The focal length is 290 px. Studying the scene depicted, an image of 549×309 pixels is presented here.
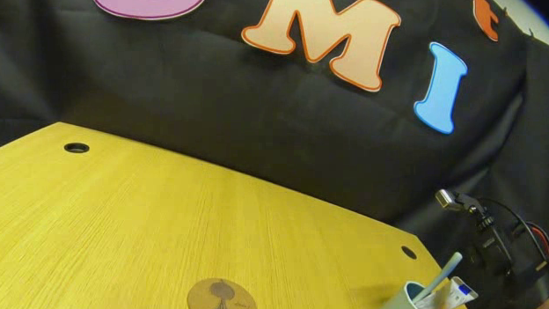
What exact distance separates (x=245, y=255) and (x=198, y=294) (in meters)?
0.128

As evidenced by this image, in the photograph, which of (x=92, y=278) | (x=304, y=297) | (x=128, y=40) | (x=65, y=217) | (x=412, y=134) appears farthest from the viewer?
(x=412, y=134)

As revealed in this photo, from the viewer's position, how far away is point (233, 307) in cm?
27.1

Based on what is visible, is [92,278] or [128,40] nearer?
[92,278]

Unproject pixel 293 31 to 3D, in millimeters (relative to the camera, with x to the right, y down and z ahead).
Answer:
(63, -333, 613)

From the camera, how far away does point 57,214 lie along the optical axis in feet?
0.950

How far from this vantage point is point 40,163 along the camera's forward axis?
39.2 centimetres

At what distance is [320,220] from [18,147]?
70.8 centimetres

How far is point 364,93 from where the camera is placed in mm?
691

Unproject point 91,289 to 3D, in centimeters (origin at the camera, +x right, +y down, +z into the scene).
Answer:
(-18.1, 14.9, 20.8)

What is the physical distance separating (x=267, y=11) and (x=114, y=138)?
524 mm

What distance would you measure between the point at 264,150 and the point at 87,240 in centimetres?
50.4

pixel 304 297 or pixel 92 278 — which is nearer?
pixel 92 278

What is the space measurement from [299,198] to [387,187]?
28.6 cm

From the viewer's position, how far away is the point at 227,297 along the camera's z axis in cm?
28.3

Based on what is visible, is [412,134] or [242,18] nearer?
[242,18]

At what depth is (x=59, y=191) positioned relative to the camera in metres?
0.339

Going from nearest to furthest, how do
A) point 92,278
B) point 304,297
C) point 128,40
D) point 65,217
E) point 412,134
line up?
1. point 92,278
2. point 65,217
3. point 304,297
4. point 128,40
5. point 412,134

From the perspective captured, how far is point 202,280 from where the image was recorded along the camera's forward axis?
0.967 ft

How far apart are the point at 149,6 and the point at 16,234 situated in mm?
606

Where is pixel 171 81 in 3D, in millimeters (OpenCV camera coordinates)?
(-231, -208, 624)

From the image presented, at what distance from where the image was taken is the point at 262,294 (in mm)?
317

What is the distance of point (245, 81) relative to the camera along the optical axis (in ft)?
2.123
